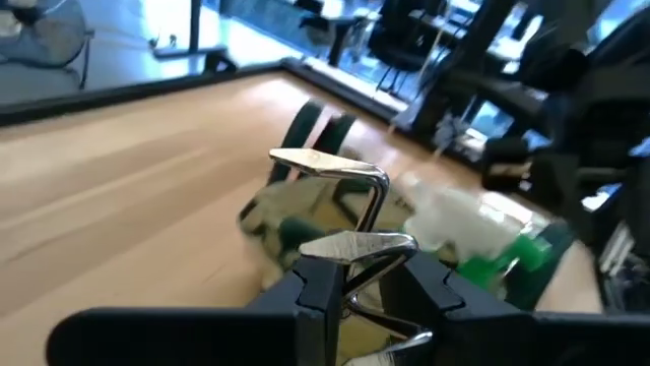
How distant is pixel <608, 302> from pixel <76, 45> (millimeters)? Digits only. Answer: 2671
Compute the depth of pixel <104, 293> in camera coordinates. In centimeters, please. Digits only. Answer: 27.1
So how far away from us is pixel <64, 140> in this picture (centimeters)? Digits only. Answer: 39.8
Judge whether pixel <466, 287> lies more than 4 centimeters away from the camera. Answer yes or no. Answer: yes
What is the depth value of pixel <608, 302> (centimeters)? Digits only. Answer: 45.4
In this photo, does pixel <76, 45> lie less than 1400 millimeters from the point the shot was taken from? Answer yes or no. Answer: no
